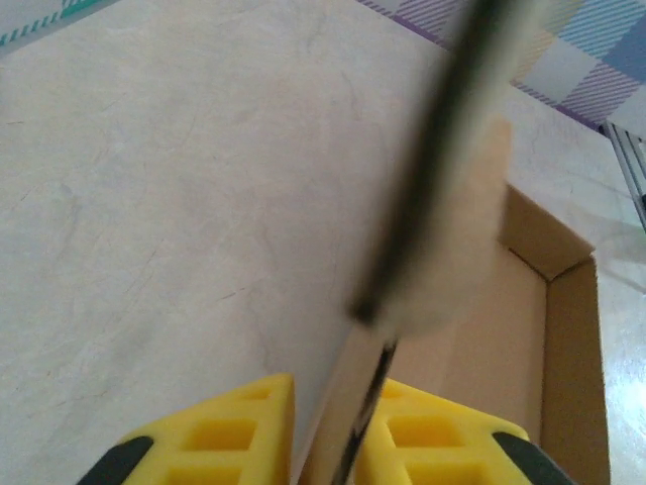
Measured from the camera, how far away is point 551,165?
54.8cm

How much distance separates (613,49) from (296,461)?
2.623 feet

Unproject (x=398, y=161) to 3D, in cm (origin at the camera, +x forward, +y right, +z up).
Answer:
(42.7, 8.7, 8.9)

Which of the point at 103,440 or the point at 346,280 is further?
the point at 346,280

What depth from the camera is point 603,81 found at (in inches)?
27.13

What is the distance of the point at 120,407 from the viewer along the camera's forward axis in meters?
0.209

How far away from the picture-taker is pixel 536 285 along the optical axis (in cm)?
37.6

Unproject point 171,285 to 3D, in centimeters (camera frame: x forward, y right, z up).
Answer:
(25.8, -9.5, -2.7)

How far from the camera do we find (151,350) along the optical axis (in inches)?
9.10

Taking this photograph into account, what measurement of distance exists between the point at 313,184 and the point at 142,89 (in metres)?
0.176

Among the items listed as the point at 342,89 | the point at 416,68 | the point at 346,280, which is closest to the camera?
the point at 346,280

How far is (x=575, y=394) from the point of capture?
0.920ft

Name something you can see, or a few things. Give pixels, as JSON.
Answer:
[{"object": "cardboard sheet", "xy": [444, 182]}]

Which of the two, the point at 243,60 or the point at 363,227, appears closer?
the point at 363,227

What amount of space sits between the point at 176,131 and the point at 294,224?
0.430ft

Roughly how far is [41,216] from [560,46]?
793 millimetres

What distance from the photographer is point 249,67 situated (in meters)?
0.432

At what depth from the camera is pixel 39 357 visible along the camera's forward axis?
0.210 m
